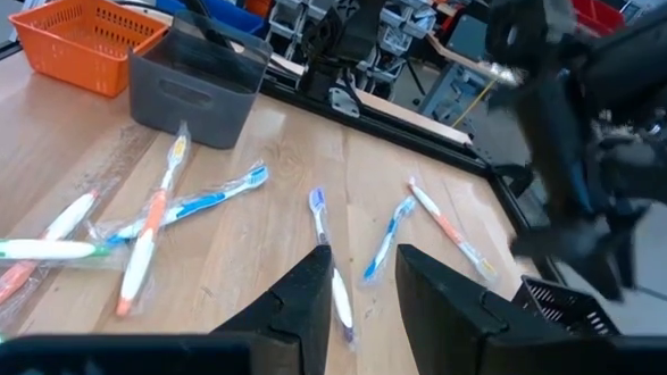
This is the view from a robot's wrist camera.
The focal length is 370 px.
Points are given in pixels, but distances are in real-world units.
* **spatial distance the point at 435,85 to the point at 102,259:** 2591 millimetres
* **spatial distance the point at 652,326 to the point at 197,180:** 2892 millimetres
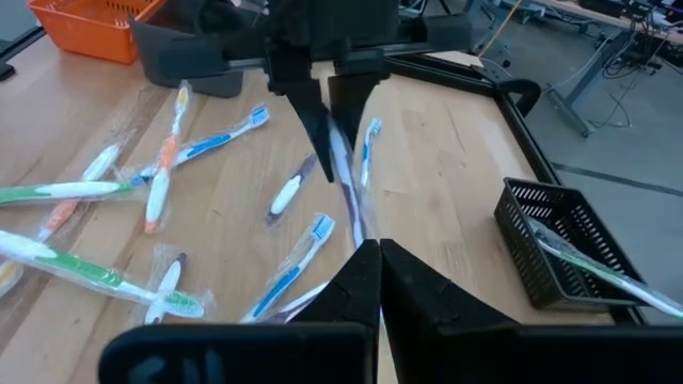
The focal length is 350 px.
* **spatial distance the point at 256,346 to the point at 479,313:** 42 millimetres
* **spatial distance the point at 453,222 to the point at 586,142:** 2753 millimetres
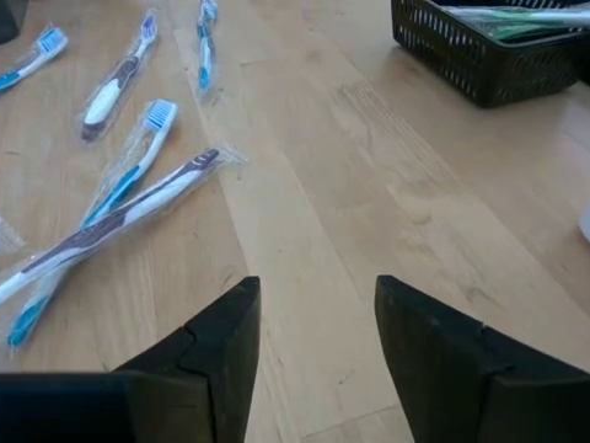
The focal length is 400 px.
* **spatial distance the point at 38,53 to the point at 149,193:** 250 millimetres
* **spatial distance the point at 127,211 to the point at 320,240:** 103 millimetres
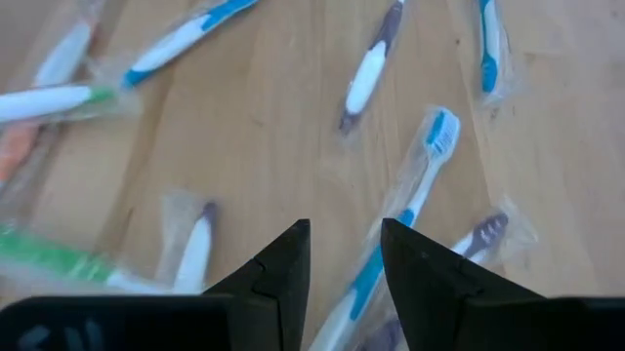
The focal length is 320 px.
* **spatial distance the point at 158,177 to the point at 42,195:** 57 millimetres
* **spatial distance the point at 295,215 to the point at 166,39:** 140 millimetres
